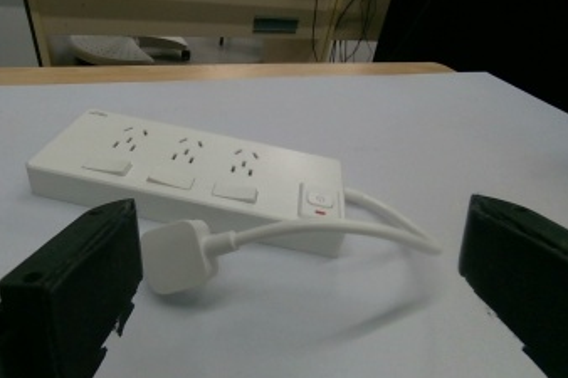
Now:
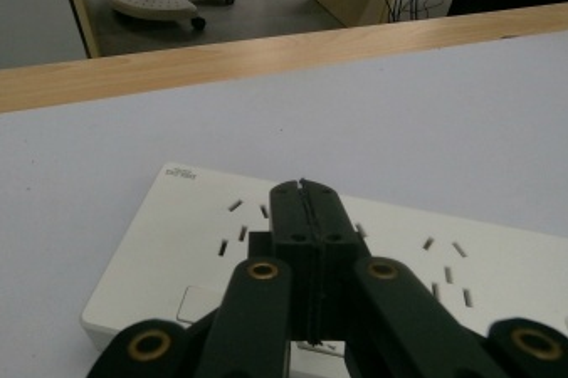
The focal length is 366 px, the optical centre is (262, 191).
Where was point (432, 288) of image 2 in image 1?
[232, 167]
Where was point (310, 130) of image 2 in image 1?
[195, 111]
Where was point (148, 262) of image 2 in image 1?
[70, 146]
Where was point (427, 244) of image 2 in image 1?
[238, 152]
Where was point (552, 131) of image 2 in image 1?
[358, 124]
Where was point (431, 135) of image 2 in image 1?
[276, 119]
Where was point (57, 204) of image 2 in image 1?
[16, 133]
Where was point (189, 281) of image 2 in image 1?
[92, 154]
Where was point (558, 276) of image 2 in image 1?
[307, 169]
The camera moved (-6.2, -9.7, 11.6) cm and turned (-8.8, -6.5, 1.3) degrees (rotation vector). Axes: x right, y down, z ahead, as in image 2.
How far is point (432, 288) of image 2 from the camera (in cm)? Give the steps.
Match in image 1: (232, 167)
Lens distortion: small
Corrected for the turn = (232, 167) rotated by (8.8, 6.5, -1.3) degrees = (272, 110)
Parallax in y = 110 - 288 = -178 px
Pixels from centre = 110 - 191 = -81 px
Depth = (focal length · move down - pixels from centre · move ahead) / parallax = (366 · (-9.7) - (-81) · 11.6) / (-178) = (-3550.2 - (-939.6)) / (-178) = -2610.6 / (-178) = 14.7 cm
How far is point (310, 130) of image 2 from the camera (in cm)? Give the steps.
Match in image 1: (195, 111)
Lens distortion: small
Corrected for the turn = (195, 111) rotated by (8.8, 6.5, -1.3) degrees = (233, 52)
Parallax in y = 52 - 130 = -78 px
Pixels from centre = 52 - 191 = -139 px
Depth = (focal length · move down - pixels from centre · move ahead) / parallax = (366 · (-9.7) - (-139) · 11.6) / (-78) = (-3550.2 - (-1612.4)) / (-78) = -1937.8 / (-78) = 24.8 cm
